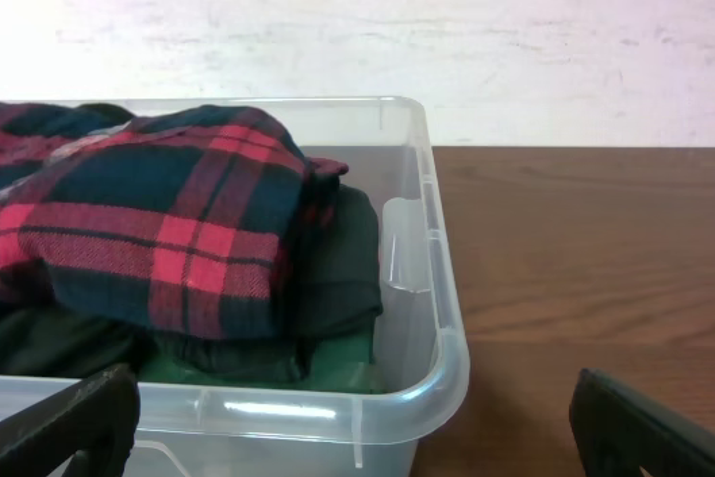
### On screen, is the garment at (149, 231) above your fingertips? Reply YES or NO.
YES

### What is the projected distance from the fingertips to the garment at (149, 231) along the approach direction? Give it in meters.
~0.086m

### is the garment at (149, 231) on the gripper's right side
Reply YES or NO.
NO

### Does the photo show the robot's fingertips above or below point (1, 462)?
above

